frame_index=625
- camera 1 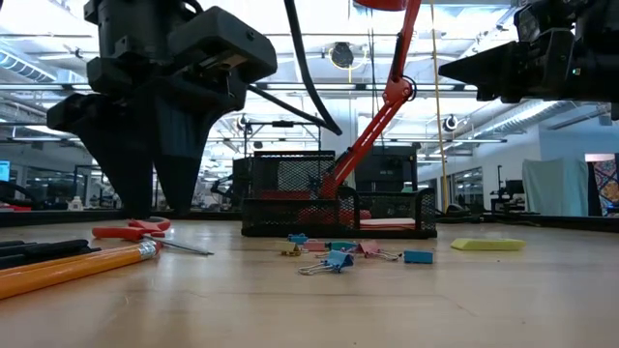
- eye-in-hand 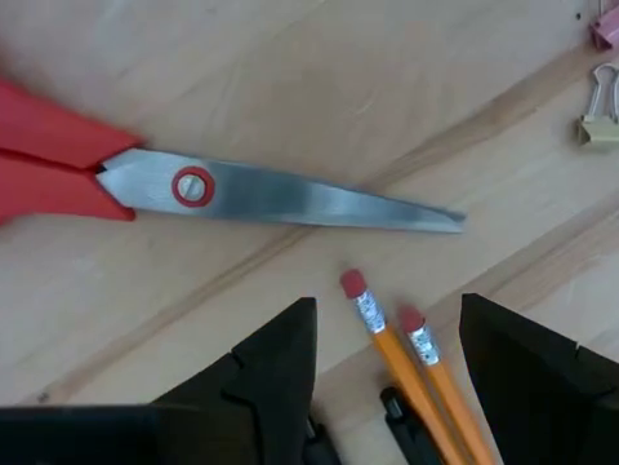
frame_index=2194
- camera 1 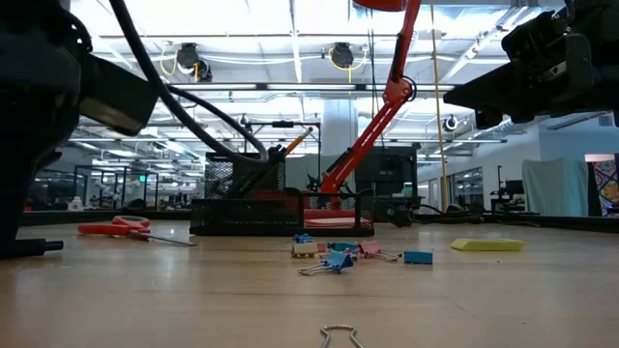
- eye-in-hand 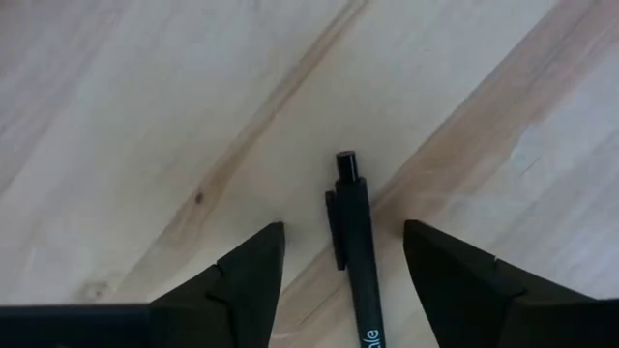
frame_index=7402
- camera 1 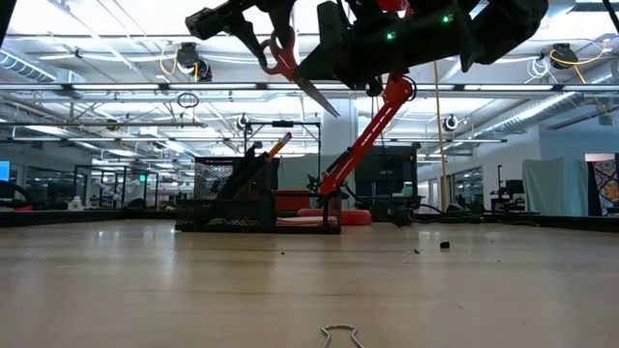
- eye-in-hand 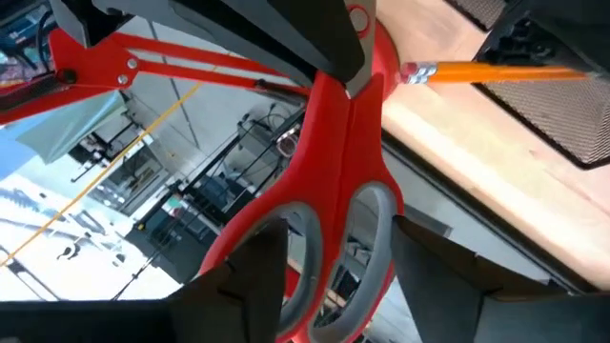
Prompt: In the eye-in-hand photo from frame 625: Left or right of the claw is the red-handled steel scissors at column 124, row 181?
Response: left

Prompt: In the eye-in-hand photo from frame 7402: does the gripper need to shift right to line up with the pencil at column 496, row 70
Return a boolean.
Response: true

